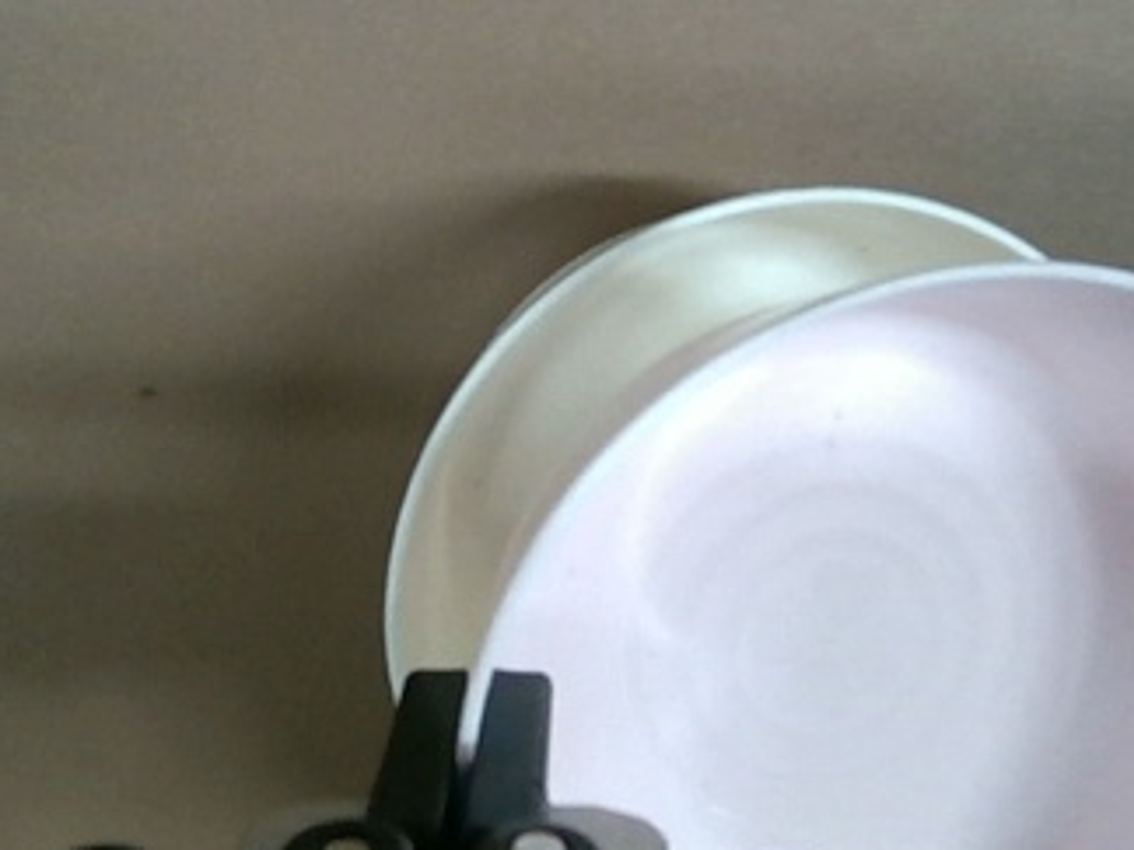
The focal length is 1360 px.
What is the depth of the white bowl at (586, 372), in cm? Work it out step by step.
True span ≈ 9.2 cm
Edges: (389, 558), (897, 197)
Apparent span = √((897 - 389)² + (558 - 197)²) = 623 px
Distance from the camera = focal length · true span / apparent span = 1360 · 9.2 / 623 = 20.1 cm
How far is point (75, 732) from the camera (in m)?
0.23
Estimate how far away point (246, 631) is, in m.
0.23
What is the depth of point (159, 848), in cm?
23.4
